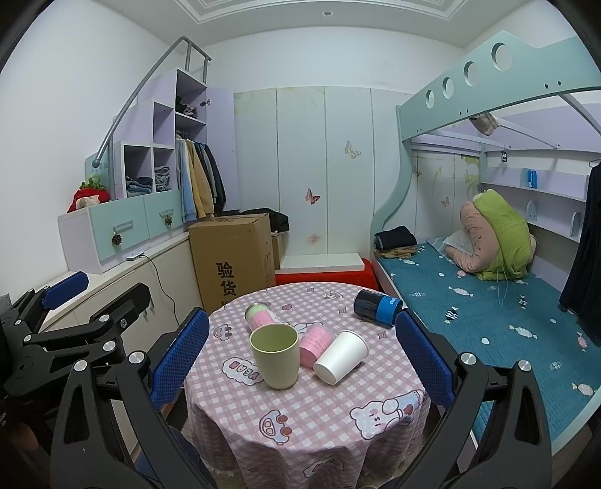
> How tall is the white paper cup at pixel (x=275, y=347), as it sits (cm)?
10.4 cm.
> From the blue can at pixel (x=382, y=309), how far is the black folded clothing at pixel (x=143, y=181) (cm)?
128.7 cm.
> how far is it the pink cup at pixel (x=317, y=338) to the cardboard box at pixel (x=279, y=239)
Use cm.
135.7 cm.
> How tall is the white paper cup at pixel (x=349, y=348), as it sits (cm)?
6.6 cm.
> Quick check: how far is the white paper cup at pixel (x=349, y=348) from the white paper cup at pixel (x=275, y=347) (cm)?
13.1 cm.
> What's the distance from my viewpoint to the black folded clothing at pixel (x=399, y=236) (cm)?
169.4 cm.
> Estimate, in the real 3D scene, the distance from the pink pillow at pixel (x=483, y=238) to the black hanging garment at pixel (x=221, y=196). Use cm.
196.2 cm.
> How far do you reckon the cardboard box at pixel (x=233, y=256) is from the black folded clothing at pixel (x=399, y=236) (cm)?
123.5 cm.
